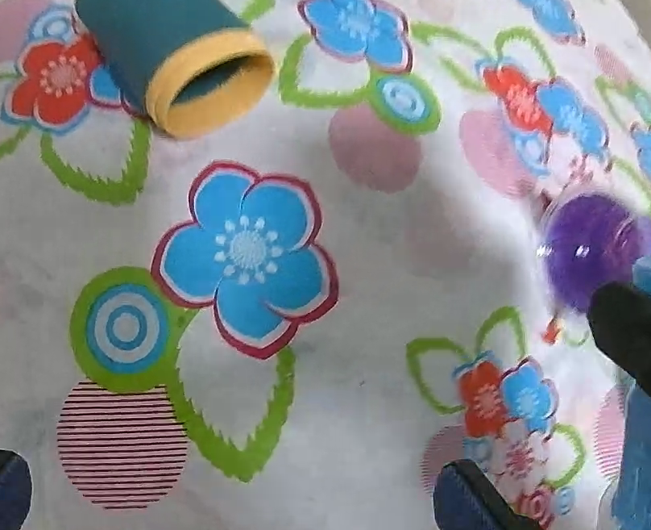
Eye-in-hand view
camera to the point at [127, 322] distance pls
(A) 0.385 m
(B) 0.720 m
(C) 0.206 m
(C) 0.206 m
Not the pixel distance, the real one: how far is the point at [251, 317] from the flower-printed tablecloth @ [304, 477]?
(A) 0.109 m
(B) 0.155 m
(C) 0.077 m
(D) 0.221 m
(C) 0.077 m
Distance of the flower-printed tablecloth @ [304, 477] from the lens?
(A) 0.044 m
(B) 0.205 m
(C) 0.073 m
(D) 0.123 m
(B) 0.205 m
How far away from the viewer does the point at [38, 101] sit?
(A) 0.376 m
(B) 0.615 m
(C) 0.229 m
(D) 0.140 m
(C) 0.229 m
